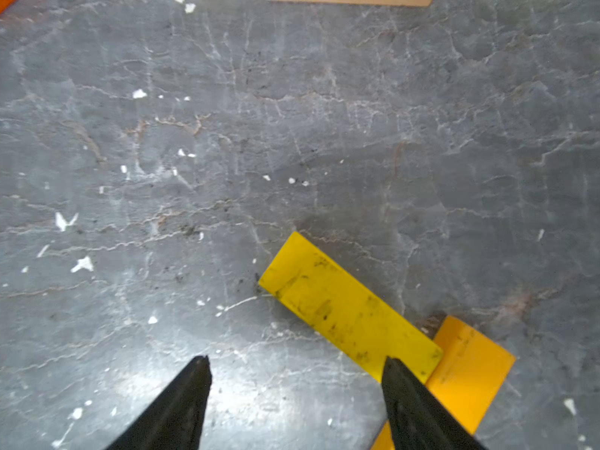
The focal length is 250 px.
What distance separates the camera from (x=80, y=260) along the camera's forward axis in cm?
13.5

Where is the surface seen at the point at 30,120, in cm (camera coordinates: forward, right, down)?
(13.7, -14.7, -5.3)

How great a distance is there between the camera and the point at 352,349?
0.394 feet

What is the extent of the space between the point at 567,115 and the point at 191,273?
0.223m

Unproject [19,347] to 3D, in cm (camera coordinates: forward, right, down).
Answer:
(13.3, -14.9, 6.1)

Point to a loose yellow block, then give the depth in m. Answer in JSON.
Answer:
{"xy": [347, 311], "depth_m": 0.121}

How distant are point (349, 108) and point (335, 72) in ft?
0.066

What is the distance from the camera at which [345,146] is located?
0.455 feet

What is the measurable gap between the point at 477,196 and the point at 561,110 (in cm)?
6.6

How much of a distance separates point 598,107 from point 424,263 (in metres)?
0.128

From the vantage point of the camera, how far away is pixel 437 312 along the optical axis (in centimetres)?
13.6

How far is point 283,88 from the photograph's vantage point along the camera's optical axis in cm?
13.9

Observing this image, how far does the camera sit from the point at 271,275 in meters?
0.121

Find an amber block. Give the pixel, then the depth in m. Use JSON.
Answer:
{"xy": [467, 371], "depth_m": 0.120}

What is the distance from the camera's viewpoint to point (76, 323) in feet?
0.439

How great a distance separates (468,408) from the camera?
0.391ft
